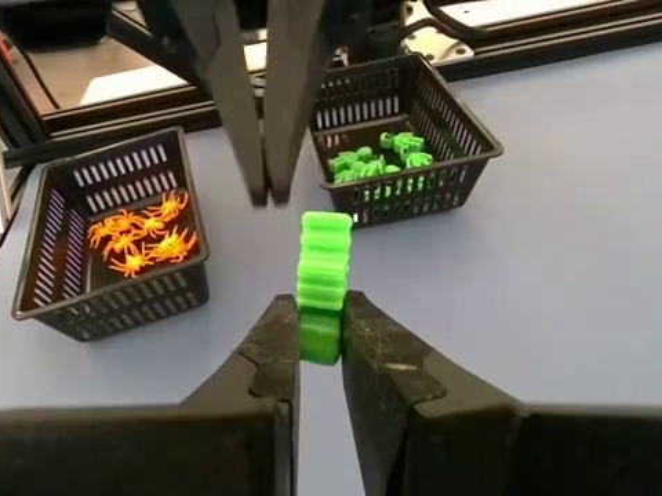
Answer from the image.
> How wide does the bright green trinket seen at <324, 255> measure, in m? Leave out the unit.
0.011
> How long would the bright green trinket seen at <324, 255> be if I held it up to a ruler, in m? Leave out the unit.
0.034
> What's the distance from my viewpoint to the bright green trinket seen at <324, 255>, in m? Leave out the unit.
0.099
